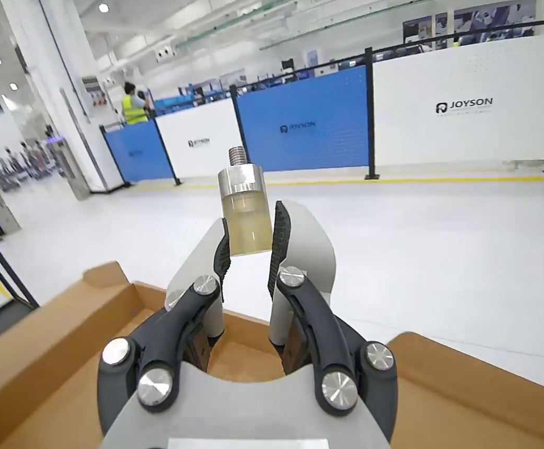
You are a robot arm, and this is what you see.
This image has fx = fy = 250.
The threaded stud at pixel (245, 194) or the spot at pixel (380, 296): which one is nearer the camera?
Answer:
the threaded stud at pixel (245, 194)
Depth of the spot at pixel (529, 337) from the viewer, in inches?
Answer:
38.8 inches
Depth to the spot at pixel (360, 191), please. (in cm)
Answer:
241.9 centimeters
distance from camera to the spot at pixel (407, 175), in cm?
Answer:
250.6 centimeters
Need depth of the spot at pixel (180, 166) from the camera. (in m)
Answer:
3.682 meters
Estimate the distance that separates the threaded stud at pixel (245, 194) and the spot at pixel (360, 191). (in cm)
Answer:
244.7 centimeters
